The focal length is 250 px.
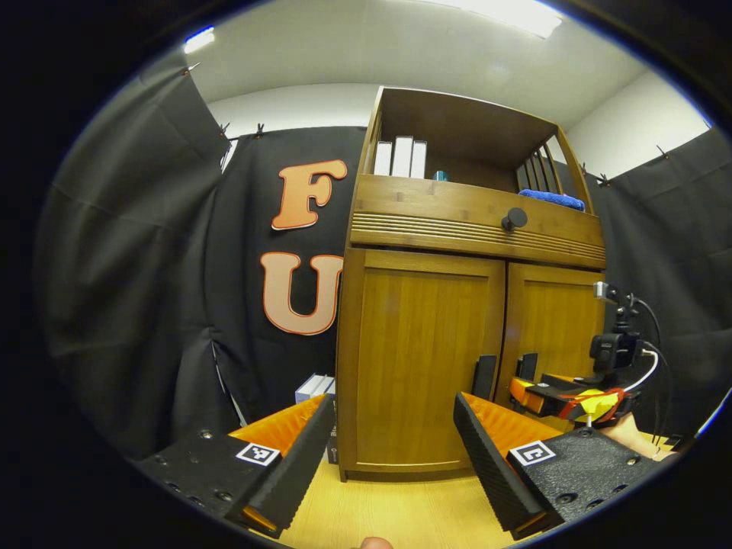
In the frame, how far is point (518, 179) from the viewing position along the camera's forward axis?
0.768 metres

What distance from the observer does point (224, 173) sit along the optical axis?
892 mm

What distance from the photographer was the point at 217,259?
0.832 m

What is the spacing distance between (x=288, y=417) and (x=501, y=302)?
0.388 metres

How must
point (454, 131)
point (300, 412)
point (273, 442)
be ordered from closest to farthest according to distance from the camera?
point (273, 442) < point (300, 412) < point (454, 131)

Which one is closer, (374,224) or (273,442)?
(273,442)

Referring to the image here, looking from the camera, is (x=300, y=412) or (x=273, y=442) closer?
(x=273, y=442)

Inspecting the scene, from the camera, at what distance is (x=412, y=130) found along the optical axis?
71.0 cm

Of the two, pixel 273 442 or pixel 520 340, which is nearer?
pixel 273 442

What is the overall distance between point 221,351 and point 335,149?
104.3 centimetres

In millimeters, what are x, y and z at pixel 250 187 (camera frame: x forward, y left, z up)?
(901, 504, 418)

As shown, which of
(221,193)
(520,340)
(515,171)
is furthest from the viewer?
(221,193)

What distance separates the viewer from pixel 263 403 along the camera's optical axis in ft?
2.850

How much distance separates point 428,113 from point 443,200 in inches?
19.43

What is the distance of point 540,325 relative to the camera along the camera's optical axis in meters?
0.362

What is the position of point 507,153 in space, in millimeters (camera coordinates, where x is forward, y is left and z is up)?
(714, -525, 538)

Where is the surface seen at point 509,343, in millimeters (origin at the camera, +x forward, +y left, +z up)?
(365, -254, -142)

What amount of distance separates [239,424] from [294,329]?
61.1 centimetres

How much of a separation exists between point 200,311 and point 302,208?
58.7cm

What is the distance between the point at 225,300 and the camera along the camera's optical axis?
2.737 ft

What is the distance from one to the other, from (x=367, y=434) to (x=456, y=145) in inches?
40.16

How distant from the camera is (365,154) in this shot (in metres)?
0.453

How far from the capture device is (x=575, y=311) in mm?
351
